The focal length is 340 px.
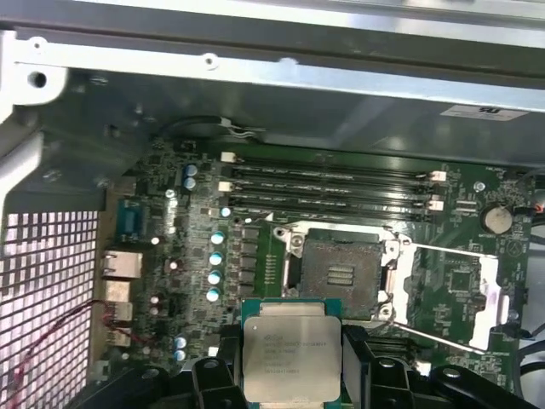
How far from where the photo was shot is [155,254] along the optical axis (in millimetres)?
248

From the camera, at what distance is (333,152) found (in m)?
0.25

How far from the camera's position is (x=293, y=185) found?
24.9 centimetres

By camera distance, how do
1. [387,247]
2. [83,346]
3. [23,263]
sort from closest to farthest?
[23,263] < [83,346] < [387,247]

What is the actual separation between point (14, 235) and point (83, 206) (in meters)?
0.06

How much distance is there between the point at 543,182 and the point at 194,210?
278 millimetres

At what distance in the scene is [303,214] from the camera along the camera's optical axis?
0.819 ft

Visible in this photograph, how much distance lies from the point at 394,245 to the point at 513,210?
0.10 metres

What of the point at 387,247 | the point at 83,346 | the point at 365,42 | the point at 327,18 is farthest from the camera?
the point at 327,18

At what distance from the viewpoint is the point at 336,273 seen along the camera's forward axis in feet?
0.82

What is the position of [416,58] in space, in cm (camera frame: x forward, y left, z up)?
(9.8, -4.3, 4.4)

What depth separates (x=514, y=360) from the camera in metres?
0.25

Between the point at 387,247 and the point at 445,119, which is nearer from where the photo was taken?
the point at 445,119

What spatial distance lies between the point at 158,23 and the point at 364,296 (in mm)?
218

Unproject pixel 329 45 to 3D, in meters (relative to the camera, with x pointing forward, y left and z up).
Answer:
(0.097, -0.017, 0.048)

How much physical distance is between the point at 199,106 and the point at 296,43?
0.290ft

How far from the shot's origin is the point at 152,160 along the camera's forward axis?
248mm

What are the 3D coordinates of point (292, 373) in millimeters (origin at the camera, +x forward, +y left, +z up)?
(147, -9, -72)

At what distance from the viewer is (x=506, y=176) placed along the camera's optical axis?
25.3cm

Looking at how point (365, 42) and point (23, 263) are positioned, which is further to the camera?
point (23, 263)

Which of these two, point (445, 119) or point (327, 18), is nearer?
point (445, 119)

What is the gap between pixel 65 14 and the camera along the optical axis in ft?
0.31

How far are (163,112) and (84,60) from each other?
84mm
